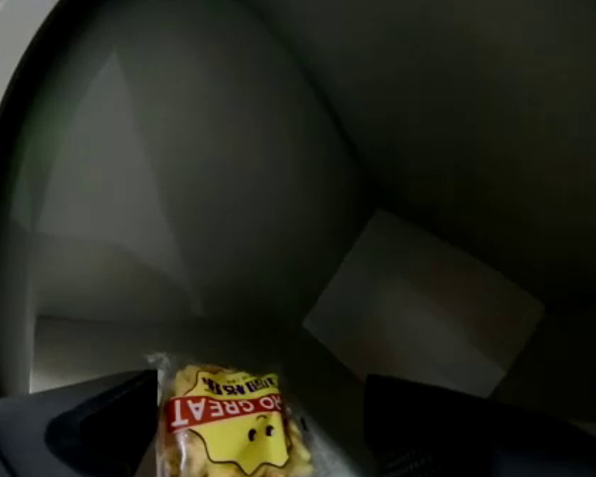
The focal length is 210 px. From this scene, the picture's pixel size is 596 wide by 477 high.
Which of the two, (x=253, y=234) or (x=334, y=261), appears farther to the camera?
(x=334, y=261)

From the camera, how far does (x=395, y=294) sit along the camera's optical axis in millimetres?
304

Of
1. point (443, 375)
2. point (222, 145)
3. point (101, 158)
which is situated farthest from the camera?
point (443, 375)

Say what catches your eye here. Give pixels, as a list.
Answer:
- yellow snack bag (229, 443)

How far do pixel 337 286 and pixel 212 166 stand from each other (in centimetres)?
27.5

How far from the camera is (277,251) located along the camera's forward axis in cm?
22.7

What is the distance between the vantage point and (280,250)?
22.9cm

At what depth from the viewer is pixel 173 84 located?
10.3 cm

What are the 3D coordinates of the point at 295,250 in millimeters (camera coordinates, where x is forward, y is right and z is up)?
(248, -2, -14)

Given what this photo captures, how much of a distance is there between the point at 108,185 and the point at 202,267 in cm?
9.8

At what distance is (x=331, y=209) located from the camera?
26.3 centimetres

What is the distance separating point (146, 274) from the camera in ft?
0.439

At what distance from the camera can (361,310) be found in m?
0.322

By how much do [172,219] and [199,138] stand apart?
59 millimetres

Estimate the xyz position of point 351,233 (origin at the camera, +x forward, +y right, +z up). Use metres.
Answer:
(0.331, 0.081, 0.008)

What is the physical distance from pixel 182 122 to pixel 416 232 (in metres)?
0.321

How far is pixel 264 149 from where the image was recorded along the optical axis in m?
0.167
